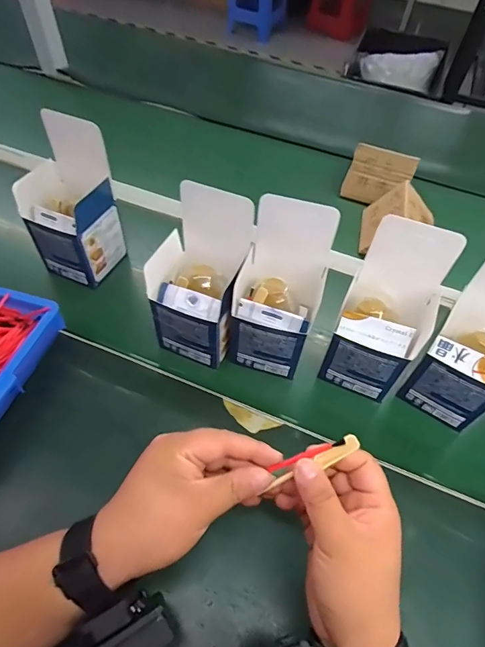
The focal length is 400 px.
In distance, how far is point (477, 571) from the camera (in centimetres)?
35.2

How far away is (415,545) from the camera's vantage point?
367 mm

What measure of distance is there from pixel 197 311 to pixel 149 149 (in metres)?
0.762

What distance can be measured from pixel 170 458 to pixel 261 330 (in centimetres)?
18.2

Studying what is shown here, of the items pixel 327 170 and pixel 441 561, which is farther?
pixel 327 170

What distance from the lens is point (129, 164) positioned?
1.077 meters

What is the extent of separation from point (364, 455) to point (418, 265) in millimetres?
212

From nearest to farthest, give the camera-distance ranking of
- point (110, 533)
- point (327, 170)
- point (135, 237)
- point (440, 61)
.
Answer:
point (110, 533) < point (135, 237) < point (327, 170) < point (440, 61)

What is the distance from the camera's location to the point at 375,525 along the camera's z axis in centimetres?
26.7

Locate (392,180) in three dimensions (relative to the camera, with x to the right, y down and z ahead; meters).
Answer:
(0.244, -0.233, 0.661)

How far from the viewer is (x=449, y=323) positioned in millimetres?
452

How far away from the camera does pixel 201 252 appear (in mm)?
462

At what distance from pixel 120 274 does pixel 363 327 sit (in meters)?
0.363

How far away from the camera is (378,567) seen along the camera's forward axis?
9.99 inches

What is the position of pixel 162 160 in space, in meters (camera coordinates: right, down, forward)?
(-0.204, -0.411, 1.029)

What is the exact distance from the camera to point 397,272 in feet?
1.388

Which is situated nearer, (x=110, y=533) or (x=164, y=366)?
(x=110, y=533)

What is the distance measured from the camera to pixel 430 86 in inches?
87.86

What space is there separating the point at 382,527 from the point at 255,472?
9.5 cm

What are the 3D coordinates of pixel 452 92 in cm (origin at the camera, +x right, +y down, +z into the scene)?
(93.2, -101.9, 181.6)

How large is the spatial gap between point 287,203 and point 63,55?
0.834 m

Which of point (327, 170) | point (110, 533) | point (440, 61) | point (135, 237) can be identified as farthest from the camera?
point (440, 61)

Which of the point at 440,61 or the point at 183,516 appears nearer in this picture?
the point at 183,516
